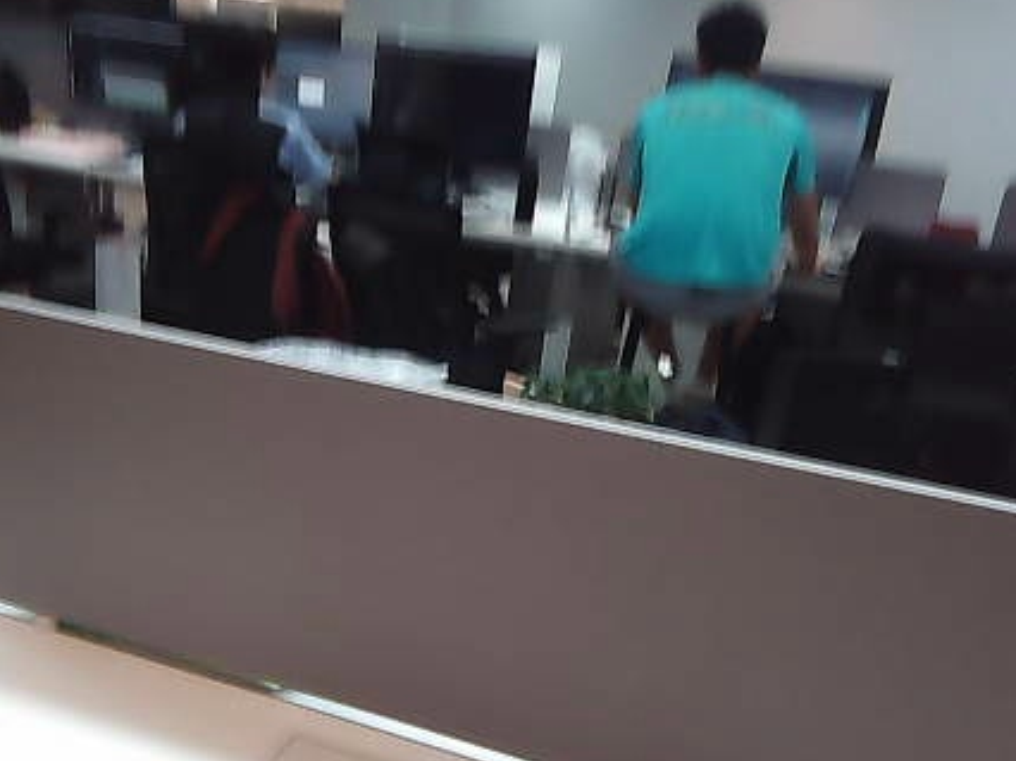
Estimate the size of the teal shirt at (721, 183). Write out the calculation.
Real span ≈ 57.8 cm
Endpoints: (707, 286), (737, 78)
Span in pixels = √((737 - 707)² + (286 - 78)²) = 210 px
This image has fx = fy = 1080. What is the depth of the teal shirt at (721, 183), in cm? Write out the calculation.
Depth = focal length · real span / span in pixels = 1080 · 57.8 / 210 = 297.3 cm
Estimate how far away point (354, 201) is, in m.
2.94
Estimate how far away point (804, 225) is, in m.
3.05
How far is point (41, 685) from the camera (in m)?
1.05
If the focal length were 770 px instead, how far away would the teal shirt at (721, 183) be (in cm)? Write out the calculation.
Depth = focal length · real span / span in pixels = 770 · 57.8 / 210 = 211.9 cm
